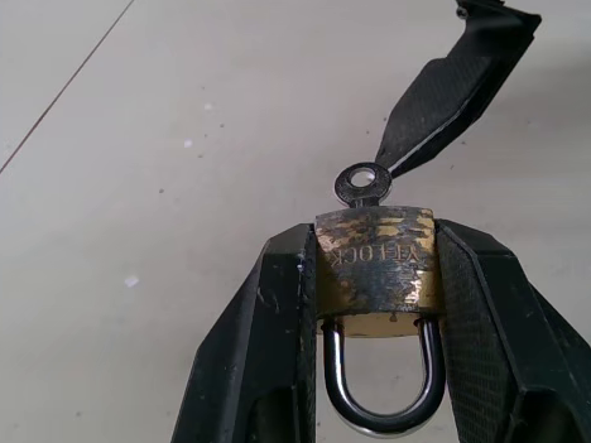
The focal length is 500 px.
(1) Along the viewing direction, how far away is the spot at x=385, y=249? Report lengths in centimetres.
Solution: Approx. 9.0cm.
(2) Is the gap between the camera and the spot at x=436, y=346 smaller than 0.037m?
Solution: No.
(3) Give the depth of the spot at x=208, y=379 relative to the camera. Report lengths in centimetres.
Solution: Approx. 6.4cm.
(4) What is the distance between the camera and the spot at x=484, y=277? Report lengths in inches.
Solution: Approx. 2.8in.
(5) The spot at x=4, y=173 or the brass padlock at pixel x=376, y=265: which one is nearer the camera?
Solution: The brass padlock at pixel x=376, y=265.
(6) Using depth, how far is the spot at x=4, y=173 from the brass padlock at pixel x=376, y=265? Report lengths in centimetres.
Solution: Approx. 24.8cm.
